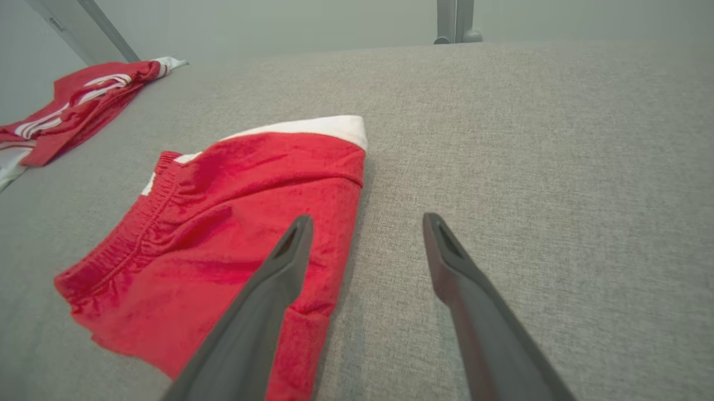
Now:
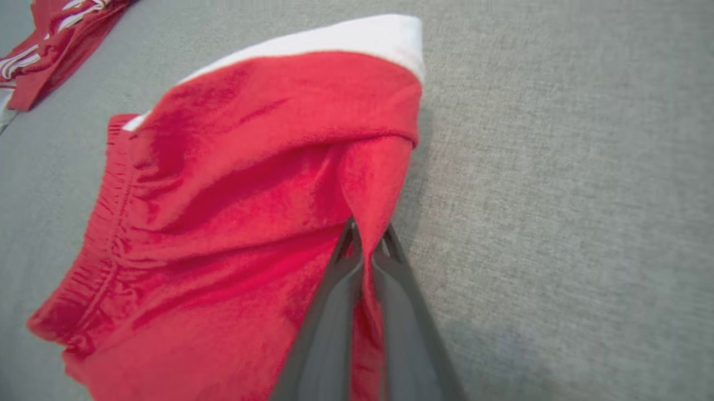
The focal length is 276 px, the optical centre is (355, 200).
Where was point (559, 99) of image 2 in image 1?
[474, 138]
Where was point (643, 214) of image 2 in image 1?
[527, 194]
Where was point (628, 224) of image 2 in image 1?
[519, 200]
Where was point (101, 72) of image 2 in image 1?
[125, 133]
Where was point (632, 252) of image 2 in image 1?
[524, 214]
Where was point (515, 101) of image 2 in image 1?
[448, 140]
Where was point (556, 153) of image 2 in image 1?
[475, 166]
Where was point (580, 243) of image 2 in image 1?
[493, 213]
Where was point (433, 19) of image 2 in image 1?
[393, 96]
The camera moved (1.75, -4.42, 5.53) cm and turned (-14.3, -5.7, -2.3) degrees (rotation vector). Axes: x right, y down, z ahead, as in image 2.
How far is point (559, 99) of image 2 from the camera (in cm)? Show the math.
Match in image 1: (474, 138)
Lens distortion: small
Corrected for the turn = (474, 138) rotated by (14.3, 5.7, 2.3) degrees = (526, 60)
Shift in y = 60 - 99 = -39 px
Pixels from centre = 60 - 200 = -140 px
Depth = (focal length * move down - pixels from centre * move ahead) / shift = (276 * (-4.42) - (-140) * 5.53) / (-39) = (-1219.92 - (-774.2)) / (-39) = -445.72 / (-39) = 11.4 cm
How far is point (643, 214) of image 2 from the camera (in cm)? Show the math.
Match in image 1: (527, 194)
Lens distortion: too large to triangulate
Depth by eye ~ 9.6 cm
